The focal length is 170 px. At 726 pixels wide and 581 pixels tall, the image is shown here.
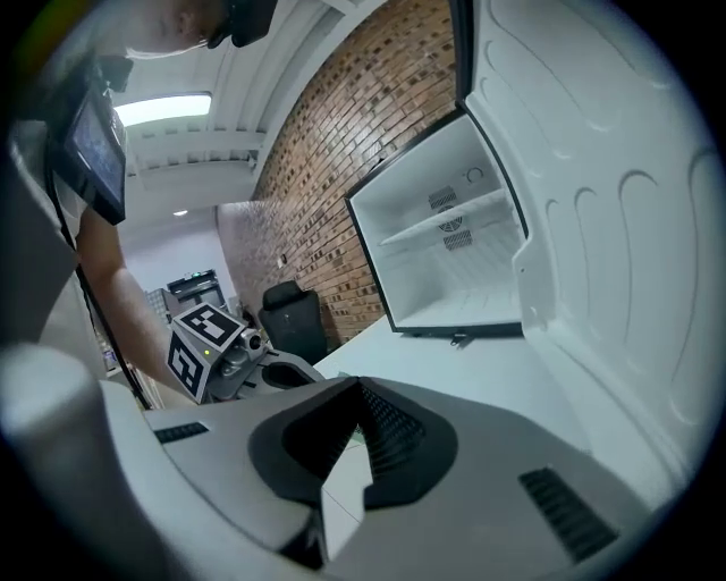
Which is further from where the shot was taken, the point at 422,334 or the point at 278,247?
the point at 278,247

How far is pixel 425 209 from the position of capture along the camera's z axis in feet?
1.679

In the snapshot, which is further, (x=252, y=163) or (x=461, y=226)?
(x=252, y=163)

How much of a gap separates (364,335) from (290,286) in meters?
0.849

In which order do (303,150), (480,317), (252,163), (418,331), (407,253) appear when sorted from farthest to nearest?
(252,163), (303,150), (407,253), (418,331), (480,317)

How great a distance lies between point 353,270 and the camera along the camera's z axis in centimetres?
105.2

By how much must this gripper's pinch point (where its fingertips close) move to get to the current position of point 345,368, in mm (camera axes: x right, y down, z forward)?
(-38, 174, 364)

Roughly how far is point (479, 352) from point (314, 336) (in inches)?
45.54

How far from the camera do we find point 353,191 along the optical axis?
0.449 meters

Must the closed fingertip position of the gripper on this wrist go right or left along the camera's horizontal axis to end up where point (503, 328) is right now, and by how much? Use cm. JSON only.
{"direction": "right", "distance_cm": 30.0}

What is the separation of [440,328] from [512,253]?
0.290m

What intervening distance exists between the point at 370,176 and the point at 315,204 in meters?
0.821

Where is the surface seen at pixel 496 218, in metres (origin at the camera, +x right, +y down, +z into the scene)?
(0.370, -0.197, 0.376)

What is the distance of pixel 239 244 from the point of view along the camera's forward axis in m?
2.990

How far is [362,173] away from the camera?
76.8 centimetres

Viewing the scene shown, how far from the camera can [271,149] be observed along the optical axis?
1.243 meters

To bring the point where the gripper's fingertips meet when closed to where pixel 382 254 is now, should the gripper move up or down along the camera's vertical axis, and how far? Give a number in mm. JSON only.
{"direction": "up", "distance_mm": 160}

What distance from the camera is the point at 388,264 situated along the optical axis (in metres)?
0.515

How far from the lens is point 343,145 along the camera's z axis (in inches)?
30.44

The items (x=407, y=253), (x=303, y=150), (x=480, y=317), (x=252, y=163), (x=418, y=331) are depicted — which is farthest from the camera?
(x=252, y=163)

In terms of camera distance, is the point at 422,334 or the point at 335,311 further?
the point at 335,311

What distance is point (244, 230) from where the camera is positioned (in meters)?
2.486

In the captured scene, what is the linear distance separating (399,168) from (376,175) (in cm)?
6.1

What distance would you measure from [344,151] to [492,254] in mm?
889

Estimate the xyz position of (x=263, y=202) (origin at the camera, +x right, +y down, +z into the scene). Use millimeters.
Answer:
(-1091, -985, 1647)

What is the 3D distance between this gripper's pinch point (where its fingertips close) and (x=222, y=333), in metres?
0.137

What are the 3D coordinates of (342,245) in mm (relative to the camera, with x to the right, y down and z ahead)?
(-118, -279, 1046)
